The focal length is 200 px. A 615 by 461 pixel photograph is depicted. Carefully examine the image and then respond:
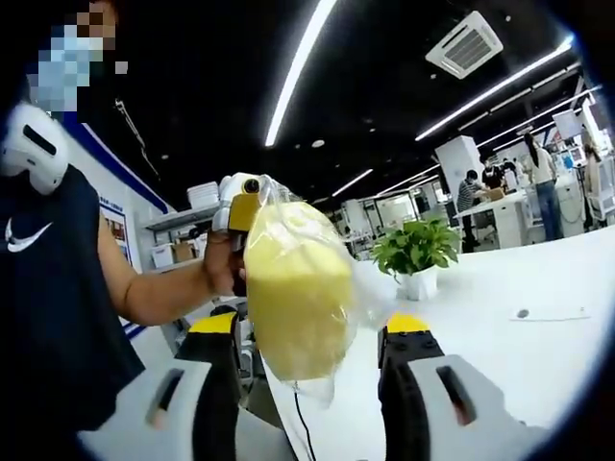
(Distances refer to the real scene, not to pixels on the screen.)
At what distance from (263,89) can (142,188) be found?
2175mm

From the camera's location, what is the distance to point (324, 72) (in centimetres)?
177.3

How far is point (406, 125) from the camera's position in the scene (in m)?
3.252

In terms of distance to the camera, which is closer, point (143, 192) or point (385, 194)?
point (143, 192)

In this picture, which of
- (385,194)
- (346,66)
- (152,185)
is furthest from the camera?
(385,194)

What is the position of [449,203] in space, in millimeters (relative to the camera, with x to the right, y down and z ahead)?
(3871, -658, 4601)

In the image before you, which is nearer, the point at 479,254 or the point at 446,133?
the point at 479,254

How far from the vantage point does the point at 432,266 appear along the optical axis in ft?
2.121

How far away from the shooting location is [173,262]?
6.066 ft

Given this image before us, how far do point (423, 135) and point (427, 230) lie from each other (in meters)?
4.041

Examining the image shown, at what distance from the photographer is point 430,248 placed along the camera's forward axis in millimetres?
631

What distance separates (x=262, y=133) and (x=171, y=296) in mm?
2922

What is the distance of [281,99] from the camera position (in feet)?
6.080

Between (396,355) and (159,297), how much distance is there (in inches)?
13.81

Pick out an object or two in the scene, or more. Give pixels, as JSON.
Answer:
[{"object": "bagged yellow block", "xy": [293, 303]}]

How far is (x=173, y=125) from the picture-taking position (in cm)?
182.9

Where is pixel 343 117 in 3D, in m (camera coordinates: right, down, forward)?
(0.534, -1.691, 2.779)

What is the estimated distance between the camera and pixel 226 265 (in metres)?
0.246
